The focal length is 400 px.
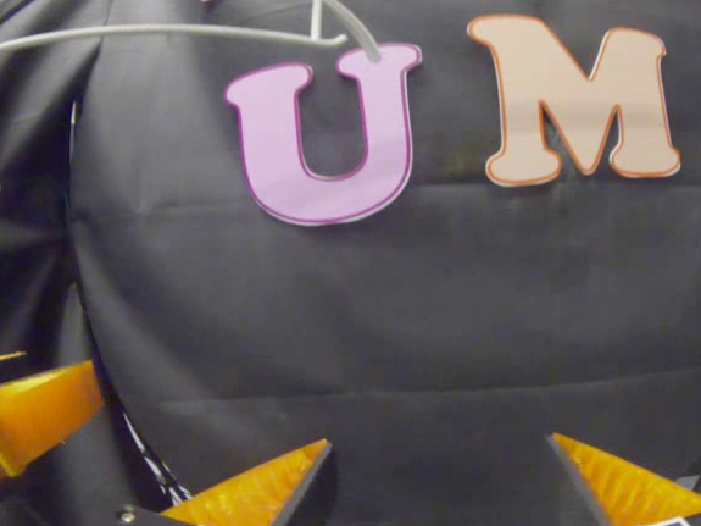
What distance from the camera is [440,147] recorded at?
0.525 m

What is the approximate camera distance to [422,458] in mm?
584

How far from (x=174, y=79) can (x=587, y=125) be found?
2.260 feet

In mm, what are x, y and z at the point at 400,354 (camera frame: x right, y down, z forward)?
(72, 154, 565)

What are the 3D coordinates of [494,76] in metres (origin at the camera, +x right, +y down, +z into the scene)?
(0.194, -0.318, 0.490)

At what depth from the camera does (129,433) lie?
1.962ft

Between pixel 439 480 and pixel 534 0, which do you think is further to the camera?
pixel 439 480

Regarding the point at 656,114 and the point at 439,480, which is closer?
the point at 656,114

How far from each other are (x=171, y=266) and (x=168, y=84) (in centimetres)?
36.3

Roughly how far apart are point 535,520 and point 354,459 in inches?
16.96

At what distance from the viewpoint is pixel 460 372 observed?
1.825ft

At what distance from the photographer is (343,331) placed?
1.880ft

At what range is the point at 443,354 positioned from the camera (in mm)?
556

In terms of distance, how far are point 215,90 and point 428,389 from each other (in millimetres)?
647

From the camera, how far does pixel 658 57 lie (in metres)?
0.421

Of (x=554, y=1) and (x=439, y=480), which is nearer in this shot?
(x=554, y=1)

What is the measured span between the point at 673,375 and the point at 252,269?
2.480 ft

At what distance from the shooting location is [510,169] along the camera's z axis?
1.672 feet

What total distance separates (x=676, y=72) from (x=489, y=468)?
87.6 cm

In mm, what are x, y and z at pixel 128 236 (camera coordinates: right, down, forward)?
(-366, -54, 566)

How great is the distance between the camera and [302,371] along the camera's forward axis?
0.586m
